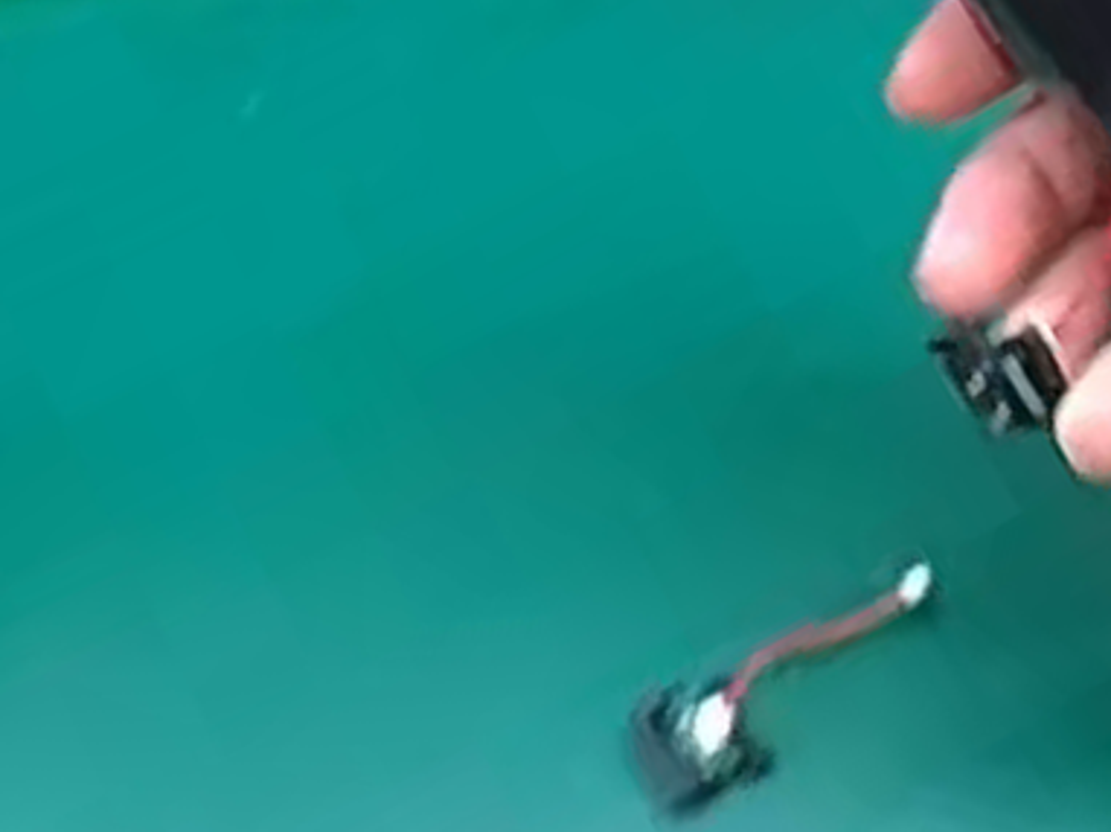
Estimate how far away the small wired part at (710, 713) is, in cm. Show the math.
Edges: (629, 748), (933, 594)
Real span ≈ 6.6 cm
Span in pixels = √((933 − 629)² + (748 − 594)²) = 341 px
Focal length ≈ 2200 px
Distance from the camera = focal length × real span ÷ span in pixels = 2200 × 6.6 ÷ 341 = 42.6 cm
